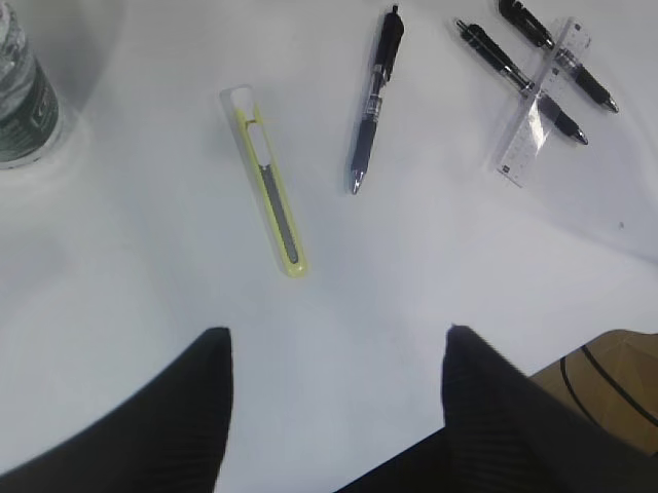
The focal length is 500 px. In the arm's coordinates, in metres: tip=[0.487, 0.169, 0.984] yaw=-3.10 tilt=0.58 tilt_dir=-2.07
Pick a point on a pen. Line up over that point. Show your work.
Pen: at (394, 28)
Spot straight below the gripper: (227, 317)
Error right in the image ≈ 0.114 m
Error up in the image ≈ 0.208 m
Image right, in the arm's axes = (cos(yaw), sin(yaw)) = (cos(-3.10), sin(-3.10)) = (-0.999, -0.042)
Image up, in the arm's axes = (-sin(yaw), cos(yaw)) = (0.042, -0.999)
Move = error right · image right + error up · image up = 0.114 · (-0.999, -0.042) + 0.208 · (0.042, -0.999) = (-0.105, -0.213) m
New position = tip + move = (0.487, 0.169) + (-0.105, -0.213) = (0.382, -0.044) m
Length of the move = √((-0.105)² + (-0.213)²) = 0.237 m
Lined up before the move (within 0.02 m)? 0.237 ≥ 0.02, so no
